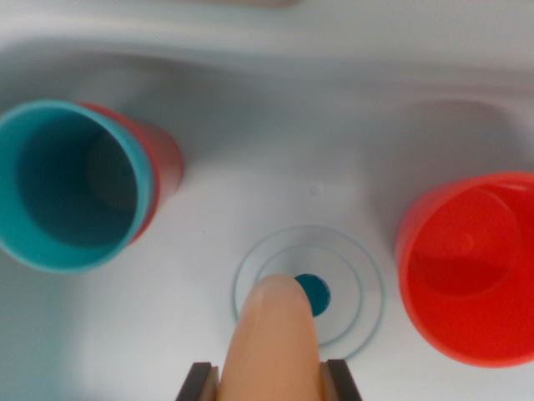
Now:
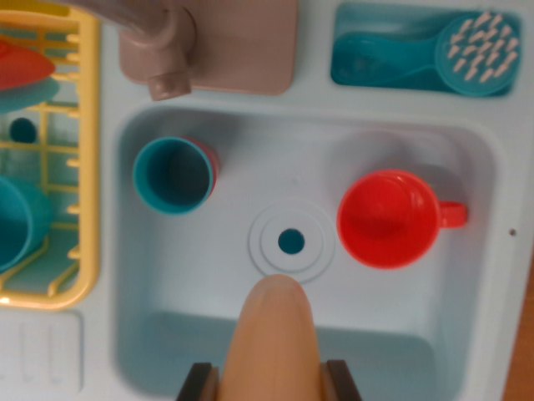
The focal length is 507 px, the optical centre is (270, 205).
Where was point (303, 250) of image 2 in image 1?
[328, 310]
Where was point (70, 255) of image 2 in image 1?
out of view
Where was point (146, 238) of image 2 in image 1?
[49, 297]
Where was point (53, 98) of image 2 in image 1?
out of view
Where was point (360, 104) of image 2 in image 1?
[469, 30]
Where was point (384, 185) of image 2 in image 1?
[474, 198]
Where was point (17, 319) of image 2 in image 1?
out of view
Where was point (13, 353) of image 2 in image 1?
out of view
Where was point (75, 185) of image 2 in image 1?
out of view
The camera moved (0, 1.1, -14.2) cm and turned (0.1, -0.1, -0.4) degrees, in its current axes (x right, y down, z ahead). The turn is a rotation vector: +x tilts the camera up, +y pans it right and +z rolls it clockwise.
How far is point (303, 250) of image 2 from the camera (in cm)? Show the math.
Match in image 1: (328, 310)
Lens distortion: small
With the camera's turn undone = (328, 310) rotated by (-0.1, 0.1, 0.4) degrees = (328, 311)
Shift in y = 311 − 250 = 61 px
Pixels from centre = 311 − 205 = 106 px
Depth = (focal length × move down − pixels from centre × move ahead) ÷ shift = (507 × 1.1 − 106 × (-14.2)) ÷ 61 = (557.7 − (-1505.2)) ÷ 61 = 2062.9 ÷ 61 = 33.8 cm
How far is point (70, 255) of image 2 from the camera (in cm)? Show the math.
Match in image 1: out of view, so can't triangulate
Depth by eye ≈ 27.6 cm
